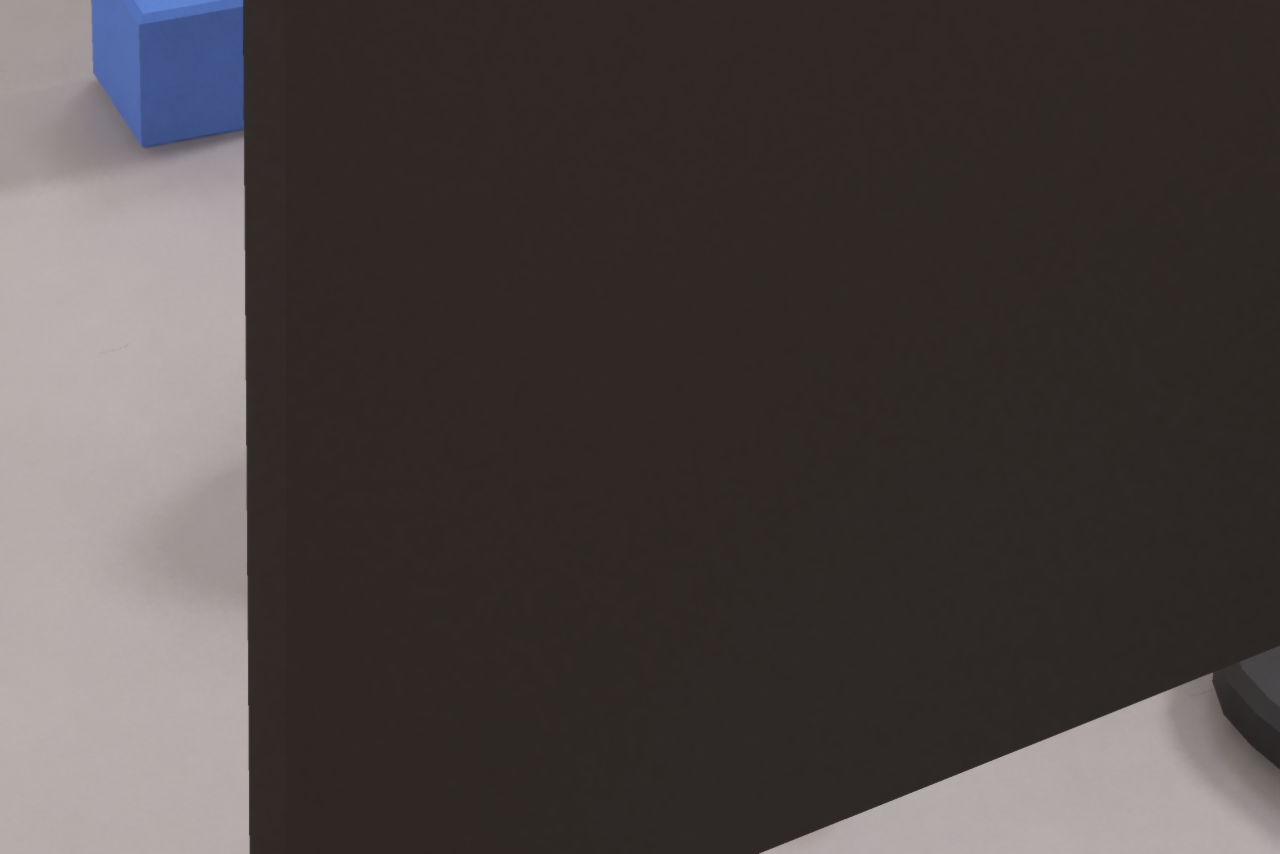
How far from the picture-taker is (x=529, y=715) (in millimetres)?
563

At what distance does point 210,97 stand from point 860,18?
0.352m

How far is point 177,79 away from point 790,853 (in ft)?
0.691

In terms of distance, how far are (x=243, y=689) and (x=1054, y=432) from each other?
20.0cm

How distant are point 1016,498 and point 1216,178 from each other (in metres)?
0.043

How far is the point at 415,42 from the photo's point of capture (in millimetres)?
505

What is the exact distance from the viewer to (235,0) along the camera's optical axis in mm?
870

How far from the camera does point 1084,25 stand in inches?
21.99

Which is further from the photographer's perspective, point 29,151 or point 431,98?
point 29,151

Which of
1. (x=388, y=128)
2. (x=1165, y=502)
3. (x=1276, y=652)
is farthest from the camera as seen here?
(x=1276, y=652)

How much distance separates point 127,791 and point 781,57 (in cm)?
23.6

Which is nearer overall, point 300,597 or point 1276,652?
point 300,597

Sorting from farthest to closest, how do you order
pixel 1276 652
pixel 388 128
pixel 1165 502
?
pixel 1276 652
pixel 1165 502
pixel 388 128

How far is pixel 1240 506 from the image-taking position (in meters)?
0.615

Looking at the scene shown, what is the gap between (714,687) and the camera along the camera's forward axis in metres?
0.578

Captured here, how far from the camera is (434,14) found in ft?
1.657

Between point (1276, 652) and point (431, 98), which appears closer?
point (431, 98)

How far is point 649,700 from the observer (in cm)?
57.3

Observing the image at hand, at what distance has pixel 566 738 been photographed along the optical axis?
568mm

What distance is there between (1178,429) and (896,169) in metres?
0.066

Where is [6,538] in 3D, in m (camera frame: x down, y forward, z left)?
(0.017, 0.784, 0.096)

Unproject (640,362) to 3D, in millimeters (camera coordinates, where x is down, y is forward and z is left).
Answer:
(-7, 545, 0)

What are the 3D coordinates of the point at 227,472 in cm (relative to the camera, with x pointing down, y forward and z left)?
(0.7, 80.1, 6.4)
